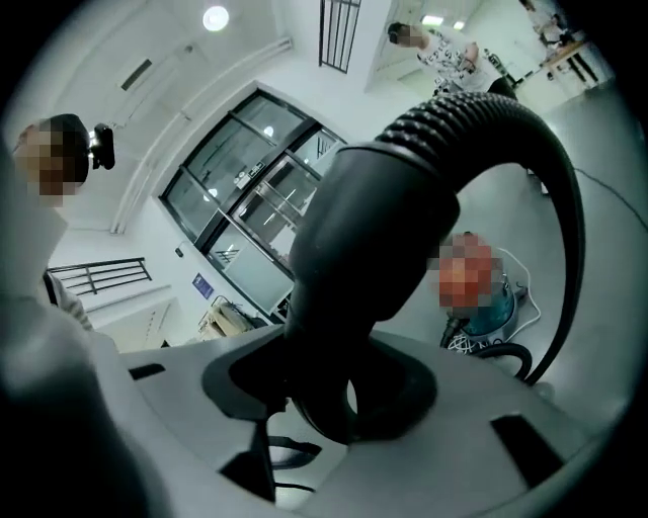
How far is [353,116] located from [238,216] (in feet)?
9.419

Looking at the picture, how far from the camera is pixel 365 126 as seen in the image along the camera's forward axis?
229.4 cm

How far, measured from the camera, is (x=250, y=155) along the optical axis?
8.781ft

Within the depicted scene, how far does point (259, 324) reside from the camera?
2.145 metres

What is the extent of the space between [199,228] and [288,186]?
6.695 ft

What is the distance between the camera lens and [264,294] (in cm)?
279.7

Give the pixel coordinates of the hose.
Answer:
(477, 131)

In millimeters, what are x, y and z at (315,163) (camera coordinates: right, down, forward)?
(-86, -1697, 2669)

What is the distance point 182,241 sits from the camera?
93.59 inches

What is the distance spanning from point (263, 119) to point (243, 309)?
383.8 centimetres

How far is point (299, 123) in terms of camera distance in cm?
267.5

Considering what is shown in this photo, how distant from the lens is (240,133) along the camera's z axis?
2.642 metres

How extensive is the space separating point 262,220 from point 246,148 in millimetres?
1666

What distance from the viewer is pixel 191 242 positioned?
8.495 ft

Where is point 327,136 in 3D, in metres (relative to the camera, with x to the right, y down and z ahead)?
(0.156, -2.389, 2.694)
